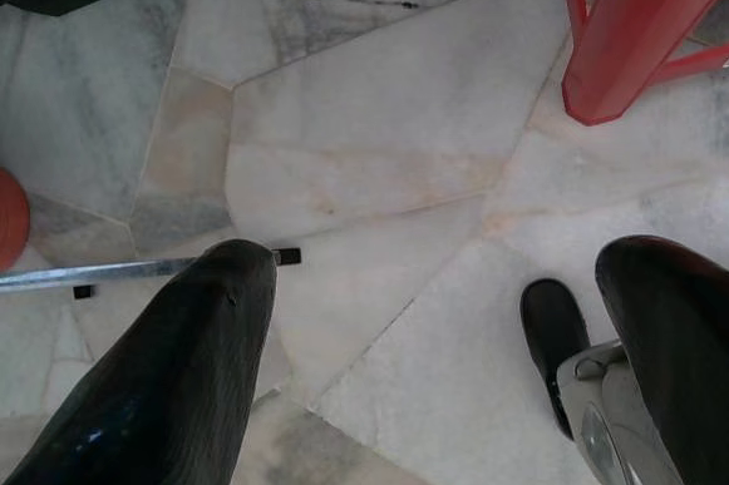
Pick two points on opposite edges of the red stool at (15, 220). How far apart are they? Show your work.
True size ≈ 12.5 cm
Edge pixels: (15, 181), (15, 262)
Size in the image = 262 − 181 = 81 px
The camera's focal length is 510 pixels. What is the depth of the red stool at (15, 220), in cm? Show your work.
Depth = focal length × true size / size in the image = 510 × 12.5 / 81 = 78.7 cm
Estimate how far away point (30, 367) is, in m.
0.779
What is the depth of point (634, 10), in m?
0.365
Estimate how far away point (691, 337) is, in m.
0.074
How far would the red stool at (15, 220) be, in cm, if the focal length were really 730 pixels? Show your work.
Depth = focal length × true size / size in the image = 730 × 12.5 / 81 = 112.7 cm
